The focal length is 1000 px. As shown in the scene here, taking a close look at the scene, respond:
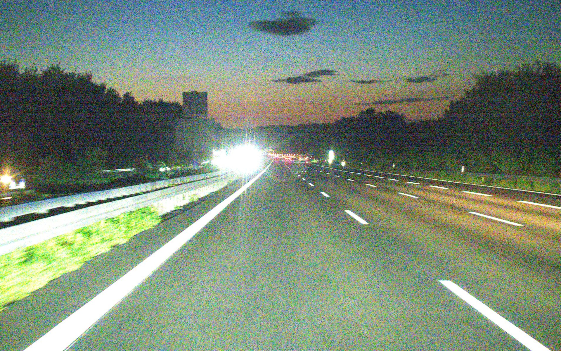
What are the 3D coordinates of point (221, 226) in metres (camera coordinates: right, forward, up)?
(-1.29, 22.62, -1.23)

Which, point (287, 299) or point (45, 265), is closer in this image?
point (287, 299)

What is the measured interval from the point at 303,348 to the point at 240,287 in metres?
3.89

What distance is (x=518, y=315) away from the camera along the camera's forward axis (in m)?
9.75

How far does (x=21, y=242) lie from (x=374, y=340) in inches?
216

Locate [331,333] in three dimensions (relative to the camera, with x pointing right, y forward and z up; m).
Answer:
(0.47, 8.95, -1.43)

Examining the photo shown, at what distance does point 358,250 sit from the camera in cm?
1696

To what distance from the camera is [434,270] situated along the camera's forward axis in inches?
557

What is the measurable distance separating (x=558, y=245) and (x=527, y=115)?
55429 millimetres

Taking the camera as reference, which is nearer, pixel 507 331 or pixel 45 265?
pixel 507 331

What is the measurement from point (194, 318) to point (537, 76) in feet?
220

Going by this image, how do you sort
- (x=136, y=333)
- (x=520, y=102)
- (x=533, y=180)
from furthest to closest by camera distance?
(x=520, y=102), (x=533, y=180), (x=136, y=333)

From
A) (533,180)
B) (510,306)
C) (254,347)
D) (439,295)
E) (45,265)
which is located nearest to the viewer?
(254,347)

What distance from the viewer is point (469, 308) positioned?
10.5 meters

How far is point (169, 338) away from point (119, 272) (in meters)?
5.00

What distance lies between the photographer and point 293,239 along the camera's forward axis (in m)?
19.1

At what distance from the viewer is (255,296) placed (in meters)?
11.3

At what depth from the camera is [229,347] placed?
818 cm

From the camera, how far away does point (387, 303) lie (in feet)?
35.5

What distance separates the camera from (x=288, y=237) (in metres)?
19.6

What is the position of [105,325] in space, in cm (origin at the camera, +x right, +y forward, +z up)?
(-160, 923, -140)

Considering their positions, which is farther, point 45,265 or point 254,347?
point 45,265

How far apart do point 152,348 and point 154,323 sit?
4.06 feet
